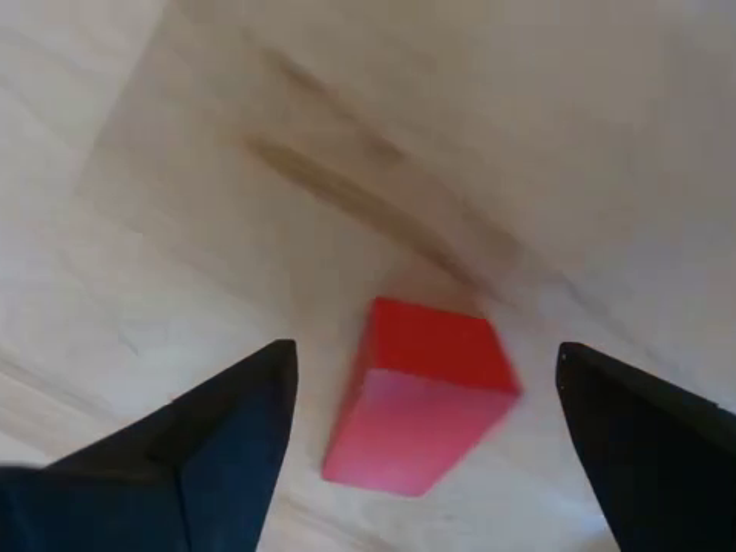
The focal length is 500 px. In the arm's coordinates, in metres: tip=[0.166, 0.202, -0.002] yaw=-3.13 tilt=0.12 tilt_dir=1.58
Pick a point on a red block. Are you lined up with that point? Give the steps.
Red block: at (420, 396)
Spot straight below the gripper: (433, 356)
Gap right in the image ≈ -0.003 m
Gap up in the image ≈ -0.004 m
Image right, in the arm's axes = (cos(yaw), sin(yaw)) = (cos(-3.13), sin(-3.13)) = (-1.000, -0.012)
Image up, in the arm's axes = (-sin(yaw), cos(yaw)) = (0.012, -1.000)
Move = gap right · image right + gap up · image up = -0.003 · (-1.000, -0.012) + (-0.004) · (0.012, -1.000) = (0.003, 0.004) m
New position = tip + move = (0.166, 0.202) + (0.003, 0.004) = (0.169, 0.206) m
Length of the move = √(0.003² + 0.004²) = 0.005 m
Lined up (within 0.02 m)? 0.005 < 0.02, so yes
